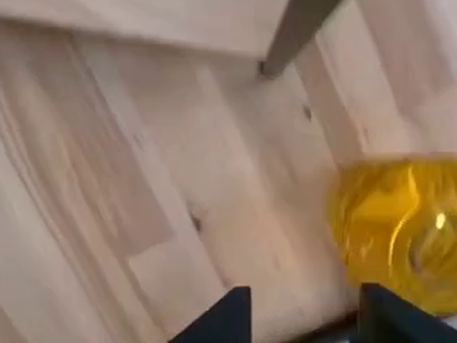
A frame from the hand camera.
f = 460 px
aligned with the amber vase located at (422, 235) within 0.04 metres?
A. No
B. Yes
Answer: A
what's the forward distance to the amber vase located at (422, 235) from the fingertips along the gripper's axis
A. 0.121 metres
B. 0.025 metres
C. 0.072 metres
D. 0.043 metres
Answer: C
